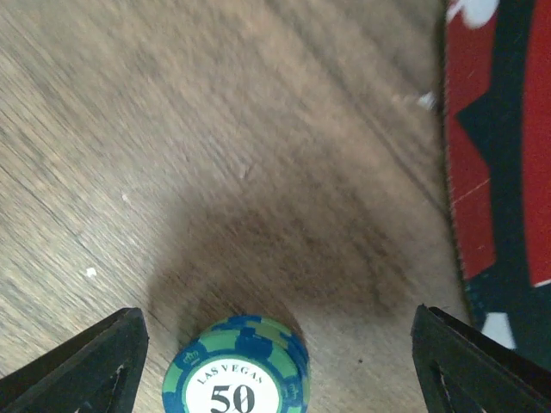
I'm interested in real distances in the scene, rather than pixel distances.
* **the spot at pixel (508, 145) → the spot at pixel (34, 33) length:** 13.0cm
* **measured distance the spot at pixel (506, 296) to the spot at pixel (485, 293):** 0.7cm
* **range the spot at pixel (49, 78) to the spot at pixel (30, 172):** 2.7cm
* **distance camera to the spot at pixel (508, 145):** 9.0cm
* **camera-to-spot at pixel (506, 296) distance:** 9.9cm
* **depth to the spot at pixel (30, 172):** 9.5cm
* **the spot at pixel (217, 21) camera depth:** 8.7cm
